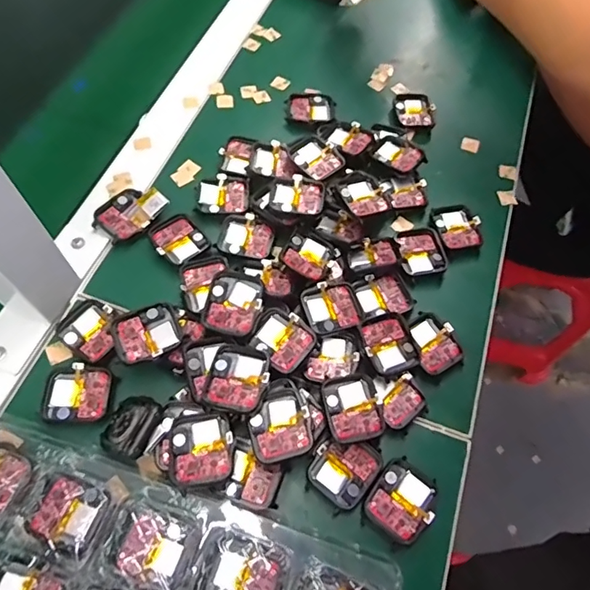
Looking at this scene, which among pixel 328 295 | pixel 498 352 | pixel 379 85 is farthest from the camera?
pixel 498 352

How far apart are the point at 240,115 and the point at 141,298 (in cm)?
20.3

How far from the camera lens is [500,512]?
0.959 m

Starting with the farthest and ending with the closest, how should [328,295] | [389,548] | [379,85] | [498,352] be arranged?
[498,352], [379,85], [328,295], [389,548]

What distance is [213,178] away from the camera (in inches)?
15.72

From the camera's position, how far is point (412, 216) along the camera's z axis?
408mm

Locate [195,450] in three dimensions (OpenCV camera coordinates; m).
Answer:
(-0.059, 0.093, 0.286)

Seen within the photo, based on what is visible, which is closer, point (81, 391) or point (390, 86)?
point (81, 391)

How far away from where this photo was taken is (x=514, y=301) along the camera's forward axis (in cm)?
117.4

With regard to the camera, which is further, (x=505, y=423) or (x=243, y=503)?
(x=505, y=423)

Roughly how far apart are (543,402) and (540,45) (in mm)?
925

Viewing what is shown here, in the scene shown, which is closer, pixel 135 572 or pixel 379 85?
pixel 135 572

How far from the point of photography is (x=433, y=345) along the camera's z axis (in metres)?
0.346

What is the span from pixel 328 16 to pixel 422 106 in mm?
199

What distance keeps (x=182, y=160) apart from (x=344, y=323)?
207 mm

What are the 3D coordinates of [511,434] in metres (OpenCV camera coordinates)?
(0.469, 0.303, 1.033)

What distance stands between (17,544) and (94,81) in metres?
1.562

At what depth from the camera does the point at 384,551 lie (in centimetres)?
28.5

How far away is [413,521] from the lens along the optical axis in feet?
0.955

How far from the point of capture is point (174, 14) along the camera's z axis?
153.9 cm

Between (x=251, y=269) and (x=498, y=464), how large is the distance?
0.880 metres

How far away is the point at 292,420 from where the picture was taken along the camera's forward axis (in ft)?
0.979

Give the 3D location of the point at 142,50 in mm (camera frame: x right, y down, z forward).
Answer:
(-488, -783, 1529)
